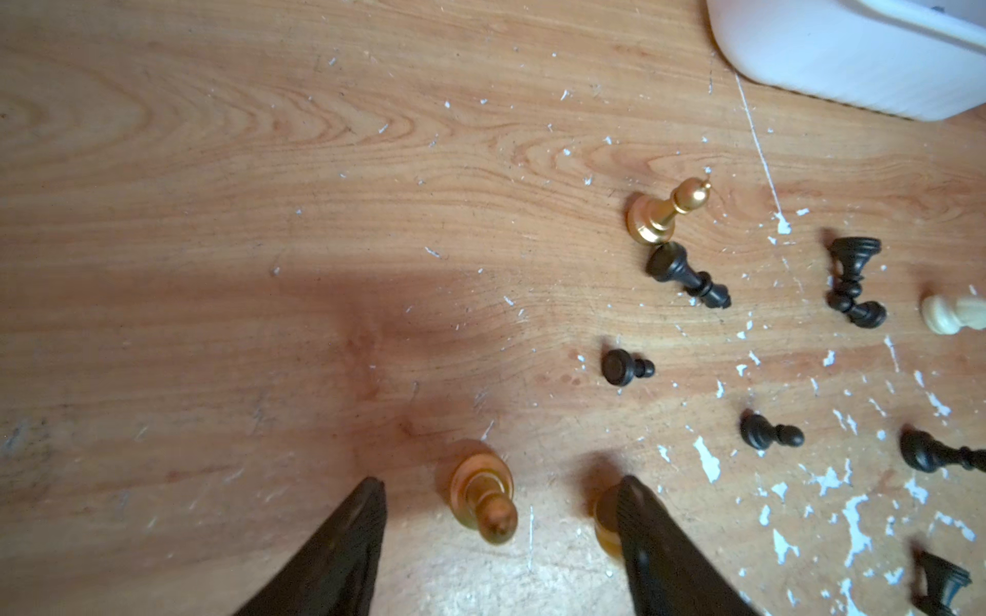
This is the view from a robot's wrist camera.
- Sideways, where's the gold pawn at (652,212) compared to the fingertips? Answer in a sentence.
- The TCP must translate sideways to align with the gold pawn at (652,212), by 7.5 cm right.
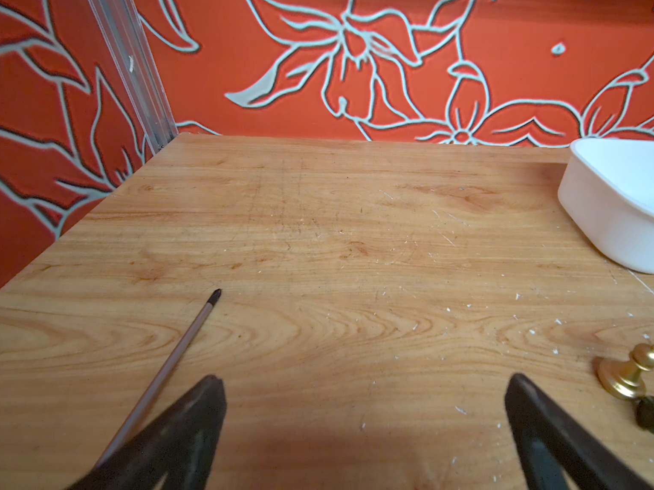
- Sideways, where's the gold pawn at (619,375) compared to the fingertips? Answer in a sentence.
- The TCP must translate sideways to align with the gold pawn at (619,375), by 16.6 cm right.
